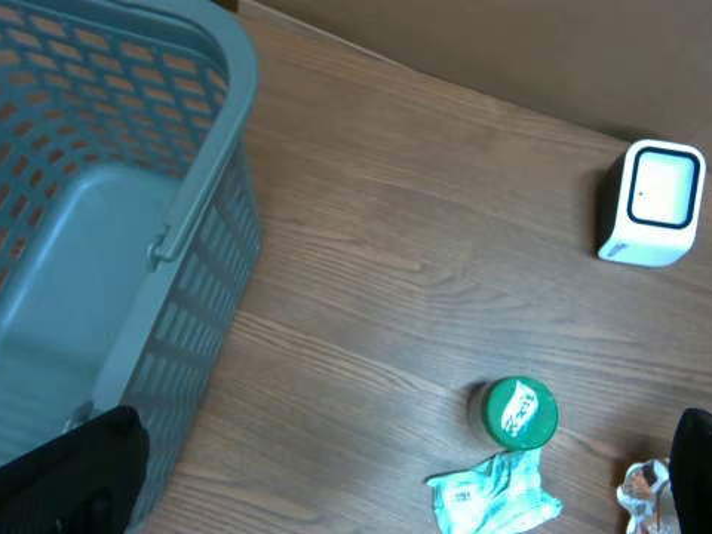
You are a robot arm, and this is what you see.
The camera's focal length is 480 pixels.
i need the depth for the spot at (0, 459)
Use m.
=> 0.487 meters
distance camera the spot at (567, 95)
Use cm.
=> 58.8 centimeters
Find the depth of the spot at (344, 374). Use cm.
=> 52.1 centimeters
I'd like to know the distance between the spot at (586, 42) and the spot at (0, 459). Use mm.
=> 735 millimeters
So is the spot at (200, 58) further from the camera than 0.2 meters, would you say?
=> yes
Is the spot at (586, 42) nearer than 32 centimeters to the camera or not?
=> no
